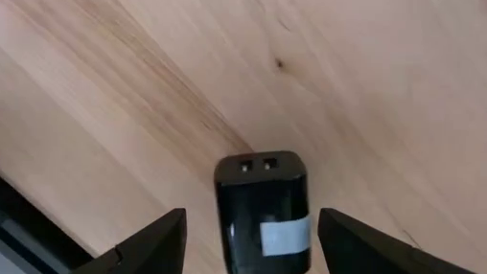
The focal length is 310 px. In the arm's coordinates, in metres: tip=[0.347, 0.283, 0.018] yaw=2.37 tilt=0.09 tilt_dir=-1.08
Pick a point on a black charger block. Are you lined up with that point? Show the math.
Black charger block: pixel (263, 226)
Where the gripper would land: (257, 221)
Error right in the image: about 0.001 m
Error up in the image: about 0.000 m
Image right, in the arm's axes = (cos(yaw), sin(yaw)) = (cos(2.37), sin(2.37)) = (-0.717, 0.697)
Image up, in the arm's axes = (-sin(yaw), cos(yaw)) = (-0.697, -0.717)
Move = error right * image right + error up * image up = 0.001 * (-0.717, 0.697) + 0.000 * (-0.697, -0.717) = (-0.001, 0.001) m
Goal = tip + move = (0.347, 0.283) + (-0.001, 0.001) = (0.346, 0.284) m
Length of the move = sqrt((-0.001)^2 + 0.001^2) = 0.001 m
Lined up (within 0.02 m)? 0.001 < 0.02, so yes
